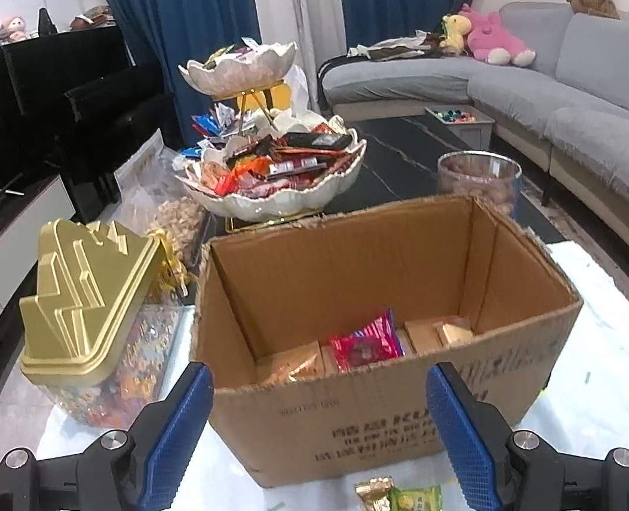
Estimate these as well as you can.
how far past the green candy at pixel (418, 502) is the point at (340, 249), depth-wise
Report lengths in cm. Digits only.
8.5
how far past the point at (276, 212) is the point at (11, 199), depth-wise
Report lengths in cm. Digits only.
75.5
how far past the open cardboard box at pixel (384, 404) is the pink packet at pixel (364, 345), depth-wise
Report lengths in cm. Digits only.
13.6
how far past the point at (168, 444) is the point at (236, 50), depth-wise
Report lengths in cm. Digits only.
45.8
